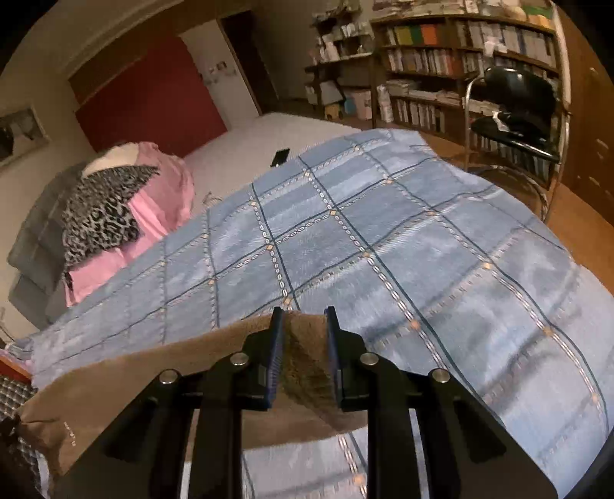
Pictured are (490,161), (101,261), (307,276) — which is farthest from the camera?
(490,161)

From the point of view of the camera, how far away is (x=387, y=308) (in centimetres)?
26.8

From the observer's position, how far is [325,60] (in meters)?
2.087

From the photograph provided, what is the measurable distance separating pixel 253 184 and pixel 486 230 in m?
0.489

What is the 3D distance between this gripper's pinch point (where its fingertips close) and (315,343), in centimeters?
1.5

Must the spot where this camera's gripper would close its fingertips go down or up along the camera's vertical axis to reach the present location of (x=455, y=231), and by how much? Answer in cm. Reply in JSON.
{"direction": "up", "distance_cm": 6.9}

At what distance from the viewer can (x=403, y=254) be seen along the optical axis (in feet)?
1.006

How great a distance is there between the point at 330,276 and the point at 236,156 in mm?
1418

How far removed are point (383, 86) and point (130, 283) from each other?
8.129 feet

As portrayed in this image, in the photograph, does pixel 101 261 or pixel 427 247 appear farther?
pixel 101 261

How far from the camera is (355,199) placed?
1.375 feet

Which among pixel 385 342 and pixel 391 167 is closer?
pixel 385 342

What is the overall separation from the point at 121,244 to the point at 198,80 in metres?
2.800

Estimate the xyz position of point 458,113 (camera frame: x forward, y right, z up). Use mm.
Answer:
(1317, 1216, 1101)

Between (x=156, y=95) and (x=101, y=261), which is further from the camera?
(x=156, y=95)

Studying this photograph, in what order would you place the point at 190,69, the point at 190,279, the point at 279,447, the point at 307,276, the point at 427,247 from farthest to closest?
1. the point at 190,69
2. the point at 190,279
3. the point at 307,276
4. the point at 427,247
5. the point at 279,447

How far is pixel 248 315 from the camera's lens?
1.106 feet

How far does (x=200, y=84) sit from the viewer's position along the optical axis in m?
2.334

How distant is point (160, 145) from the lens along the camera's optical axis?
255.6cm

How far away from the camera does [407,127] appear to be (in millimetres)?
1920

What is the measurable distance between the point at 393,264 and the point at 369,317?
0.269 feet

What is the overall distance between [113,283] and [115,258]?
40.1 cm

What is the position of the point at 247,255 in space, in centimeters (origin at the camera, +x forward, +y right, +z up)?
(42.4, -10.2, -0.4)

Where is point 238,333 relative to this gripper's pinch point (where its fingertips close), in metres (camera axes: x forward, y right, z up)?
(0.023, -0.046, -0.019)

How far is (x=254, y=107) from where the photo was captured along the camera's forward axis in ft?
10.407

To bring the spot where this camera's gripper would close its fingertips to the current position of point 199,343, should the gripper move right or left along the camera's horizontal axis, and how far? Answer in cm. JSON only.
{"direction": "left", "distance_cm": 7.9}

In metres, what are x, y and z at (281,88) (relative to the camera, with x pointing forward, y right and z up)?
(3.698, -0.423, 3.152)
